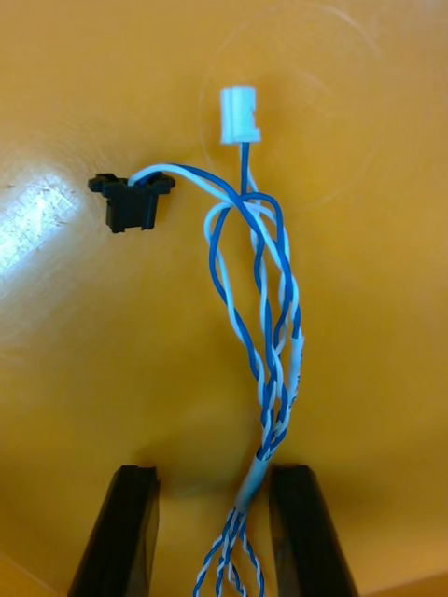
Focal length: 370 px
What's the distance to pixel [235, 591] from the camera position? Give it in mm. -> 124 millimeters.
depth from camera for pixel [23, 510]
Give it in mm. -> 118 millimeters.
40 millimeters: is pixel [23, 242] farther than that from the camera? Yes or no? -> Yes.
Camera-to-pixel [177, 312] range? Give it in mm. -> 84 millimeters.
